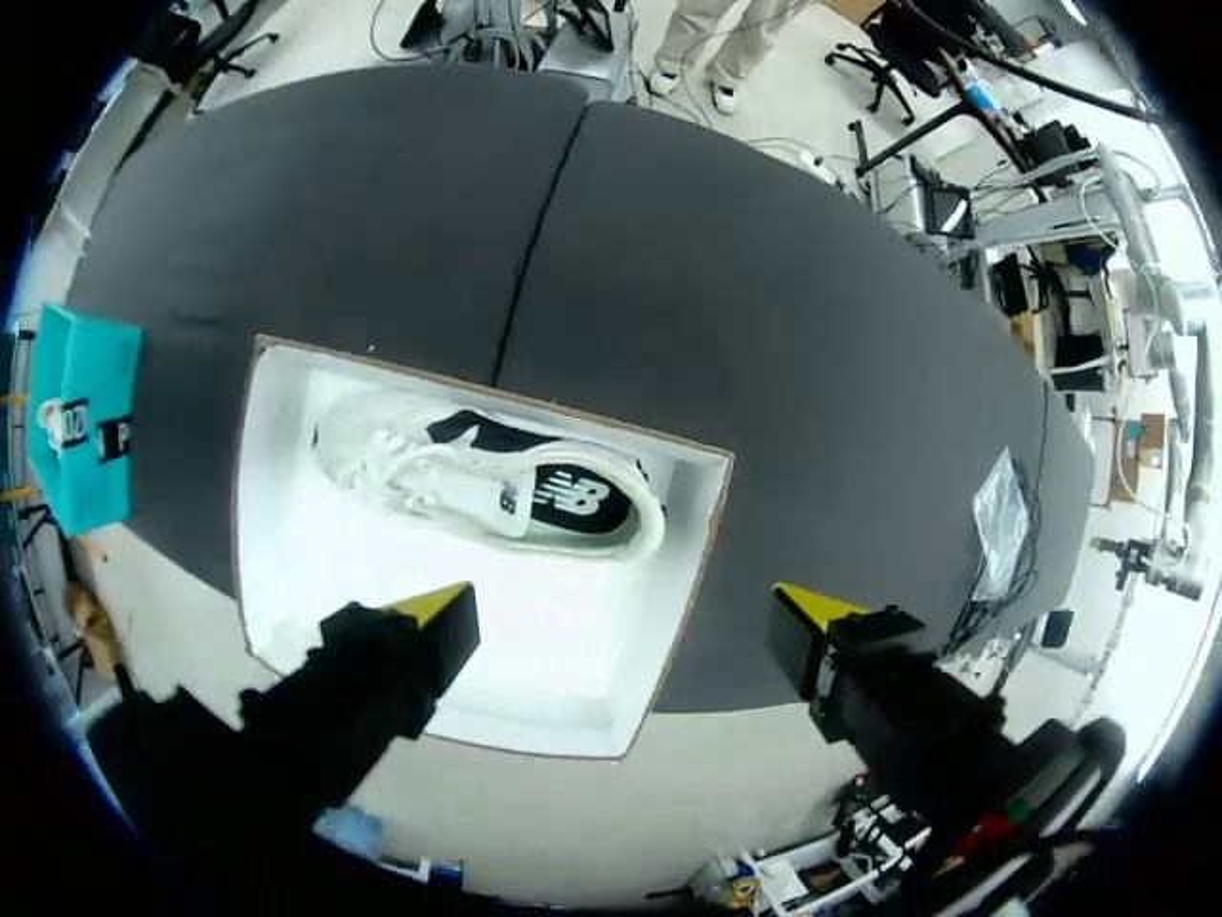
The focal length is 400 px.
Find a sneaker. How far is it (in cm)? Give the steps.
Position in the image: (499, 482)
Edge pixels: (473, 536), (505, 423)
Size in the image = sqrt((505 - 473)^2 + (536 - 423)^2) = 117 px
True size: about 8.4 cm
Depth = focal length * true size / size in the image = 400 * 8.4 / 117 = 28.7 cm
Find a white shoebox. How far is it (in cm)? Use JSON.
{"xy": [579, 635], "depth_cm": 37.0}
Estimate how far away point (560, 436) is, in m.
0.322
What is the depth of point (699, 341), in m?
0.375
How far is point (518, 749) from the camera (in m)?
0.272
